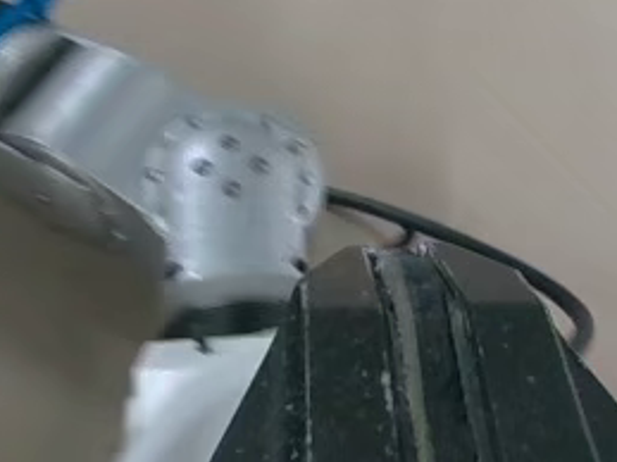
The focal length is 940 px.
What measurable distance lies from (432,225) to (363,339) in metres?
0.283

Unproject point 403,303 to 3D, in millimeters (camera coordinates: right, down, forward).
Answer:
(8, 6, 75)

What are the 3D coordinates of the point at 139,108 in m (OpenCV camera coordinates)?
(-0.051, -0.037, 0.280)

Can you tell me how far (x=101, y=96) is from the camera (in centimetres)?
27.9

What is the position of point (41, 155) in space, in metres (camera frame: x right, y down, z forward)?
(-0.080, -0.023, 0.278)

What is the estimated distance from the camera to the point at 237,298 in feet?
0.841

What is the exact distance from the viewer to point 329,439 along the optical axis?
0.208 feet

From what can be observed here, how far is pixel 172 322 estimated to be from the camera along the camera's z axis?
257 mm

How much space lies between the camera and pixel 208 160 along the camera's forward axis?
0.269 m

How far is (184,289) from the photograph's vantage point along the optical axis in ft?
0.843

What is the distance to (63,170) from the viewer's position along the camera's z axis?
277mm

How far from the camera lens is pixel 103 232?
28.9cm

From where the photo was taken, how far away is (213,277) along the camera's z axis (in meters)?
0.256
